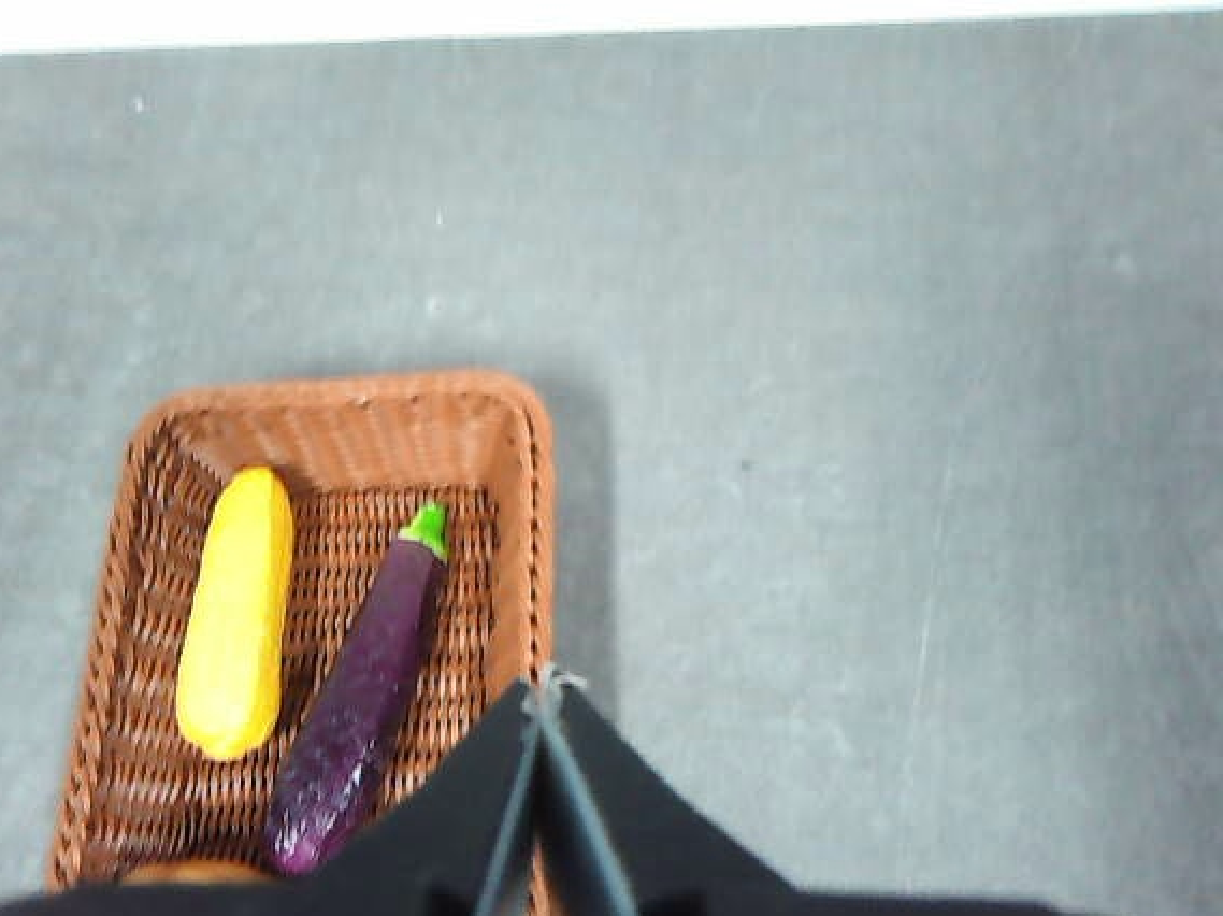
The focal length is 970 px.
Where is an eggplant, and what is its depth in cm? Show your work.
Position in the image: (357, 697)
Edge pixels: (319, 694), (397, 723)
Apparent size = √((397 - 319)² + (723 - 694)²) = 83 px
Physical size ≈ 3.4 cm
Distance from the camera = focal length × physical size / apparent size = 970 × 3.4 / 83 = 39.7 cm
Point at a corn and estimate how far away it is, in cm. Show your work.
Position in the image: (235, 616)
Edge pixels: (221, 760), (249, 467)
Apparent size = √((249 - 221)² + (760 - 467)²) = 294 px
Physical size ≈ 13.1 cm
Distance from the camera = focal length × physical size / apparent size = 970 × 13.1 / 294 = 43.2 cm
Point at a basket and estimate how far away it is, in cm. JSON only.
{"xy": [529, 461], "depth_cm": 41.0}
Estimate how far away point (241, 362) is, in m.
0.517
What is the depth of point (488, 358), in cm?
50.6
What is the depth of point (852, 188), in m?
0.525
